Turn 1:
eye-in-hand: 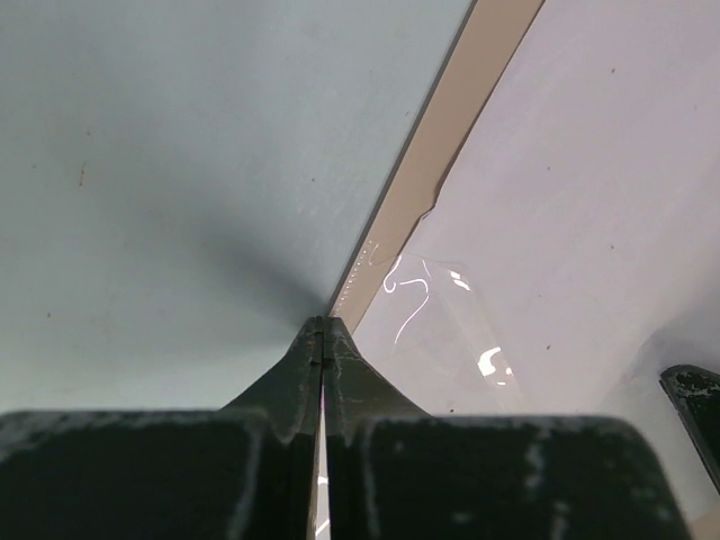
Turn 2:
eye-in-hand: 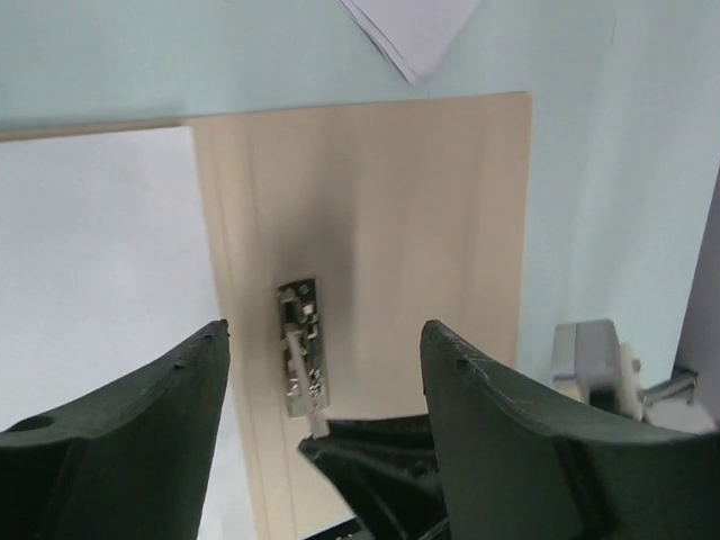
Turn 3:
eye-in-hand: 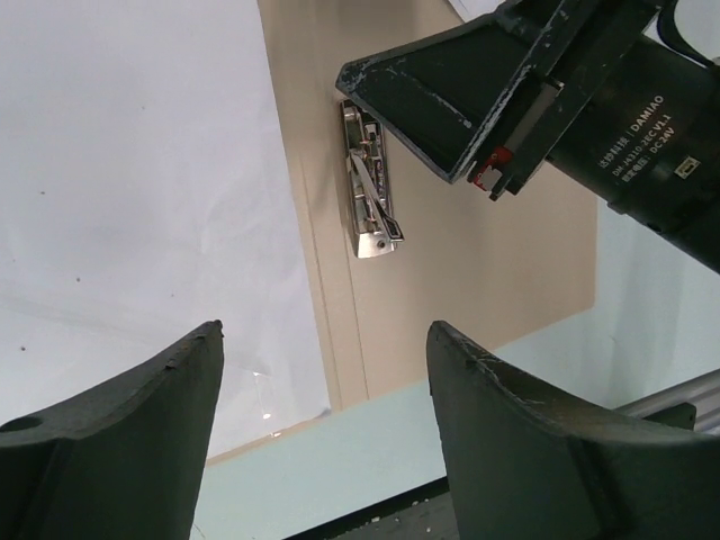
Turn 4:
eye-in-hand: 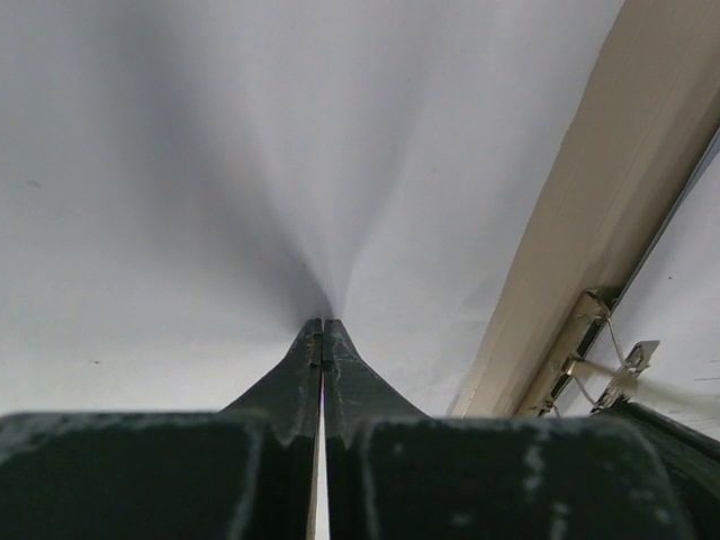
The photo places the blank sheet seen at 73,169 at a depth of 102 mm.
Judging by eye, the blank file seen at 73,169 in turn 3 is 219 mm from the camera.
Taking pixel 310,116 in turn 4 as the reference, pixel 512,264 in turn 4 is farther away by 47 mm.
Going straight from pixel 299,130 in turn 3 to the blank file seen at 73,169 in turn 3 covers 123 mm.
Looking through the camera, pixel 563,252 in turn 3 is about 409 mm away.
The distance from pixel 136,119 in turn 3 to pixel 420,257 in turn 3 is 201 mm.
